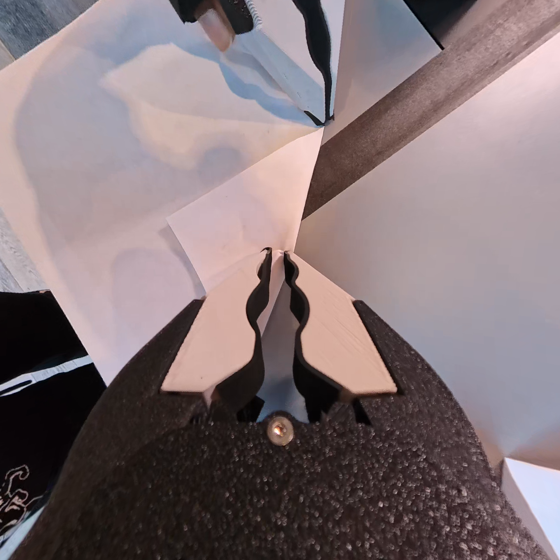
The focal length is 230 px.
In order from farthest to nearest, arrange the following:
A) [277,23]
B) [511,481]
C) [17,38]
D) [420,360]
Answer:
1. [17,38]
2. [511,481]
3. [277,23]
4. [420,360]

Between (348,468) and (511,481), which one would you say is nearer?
(348,468)

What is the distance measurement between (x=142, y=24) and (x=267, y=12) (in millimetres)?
122

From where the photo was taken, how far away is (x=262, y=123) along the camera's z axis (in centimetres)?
15.3

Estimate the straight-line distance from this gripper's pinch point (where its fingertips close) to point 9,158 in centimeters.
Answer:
20.0

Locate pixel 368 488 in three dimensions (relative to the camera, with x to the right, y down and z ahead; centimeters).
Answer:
(1.6, 3.9, 4.4)

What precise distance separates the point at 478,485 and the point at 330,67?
6.72 inches

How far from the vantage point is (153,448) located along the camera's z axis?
49mm

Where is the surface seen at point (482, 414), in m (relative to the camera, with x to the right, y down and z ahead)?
(0.127, 0.084, 0.148)

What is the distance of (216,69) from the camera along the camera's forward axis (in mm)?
154

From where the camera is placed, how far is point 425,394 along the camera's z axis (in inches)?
2.48

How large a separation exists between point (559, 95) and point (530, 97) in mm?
16

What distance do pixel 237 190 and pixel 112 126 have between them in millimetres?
96

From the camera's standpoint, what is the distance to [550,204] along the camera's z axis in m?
0.144

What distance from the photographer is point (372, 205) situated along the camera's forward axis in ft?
0.493

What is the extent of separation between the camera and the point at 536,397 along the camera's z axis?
14.6 cm

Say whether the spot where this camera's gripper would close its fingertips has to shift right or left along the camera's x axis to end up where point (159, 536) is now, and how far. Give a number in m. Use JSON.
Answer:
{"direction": "left", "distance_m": 0.020}

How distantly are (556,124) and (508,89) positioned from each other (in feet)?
0.118

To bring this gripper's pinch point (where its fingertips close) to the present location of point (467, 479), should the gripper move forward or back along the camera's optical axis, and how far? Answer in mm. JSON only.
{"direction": "back", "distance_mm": 105}

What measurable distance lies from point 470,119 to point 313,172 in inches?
3.97

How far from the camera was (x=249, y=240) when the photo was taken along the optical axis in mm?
155

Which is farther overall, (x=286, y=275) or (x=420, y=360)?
(x=286, y=275)

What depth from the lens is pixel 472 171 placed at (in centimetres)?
14.6

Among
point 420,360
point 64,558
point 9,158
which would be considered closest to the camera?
point 64,558

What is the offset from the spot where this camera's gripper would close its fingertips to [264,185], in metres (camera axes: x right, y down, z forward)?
(-0.010, -0.048, 0.001)

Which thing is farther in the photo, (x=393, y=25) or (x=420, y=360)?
(x=393, y=25)

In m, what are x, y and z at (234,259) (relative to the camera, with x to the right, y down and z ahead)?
(-0.030, -0.014, 0.156)
